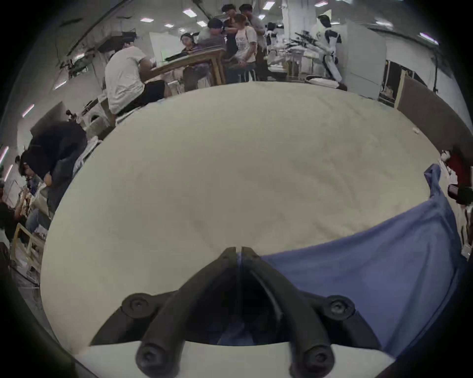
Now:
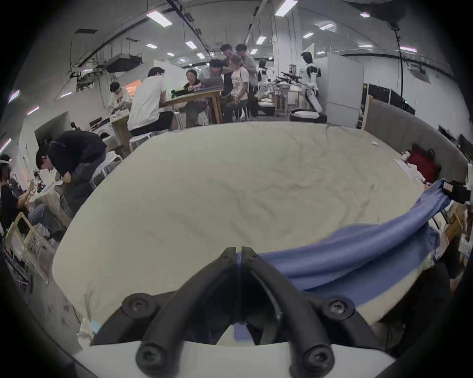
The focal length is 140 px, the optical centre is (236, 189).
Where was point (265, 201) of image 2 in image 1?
hidden
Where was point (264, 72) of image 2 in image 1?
[273, 35]
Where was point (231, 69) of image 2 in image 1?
[235, 29]
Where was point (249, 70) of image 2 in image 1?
[256, 30]
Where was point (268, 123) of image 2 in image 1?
[285, 84]
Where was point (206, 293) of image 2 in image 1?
on the gripper
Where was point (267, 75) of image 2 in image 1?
[277, 40]
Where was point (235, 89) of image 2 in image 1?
[240, 51]
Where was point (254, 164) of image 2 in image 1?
[268, 155]
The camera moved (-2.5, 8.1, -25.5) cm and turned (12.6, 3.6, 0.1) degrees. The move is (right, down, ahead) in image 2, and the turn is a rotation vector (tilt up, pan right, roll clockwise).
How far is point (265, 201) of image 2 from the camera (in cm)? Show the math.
Match in image 1: hidden, so can't triangulate
Depth ~ 33.5 cm
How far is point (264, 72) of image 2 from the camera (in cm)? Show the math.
Match in image 1: (273, 35)
Lens distortion: too large to triangulate
Depth ~ 260.1 cm
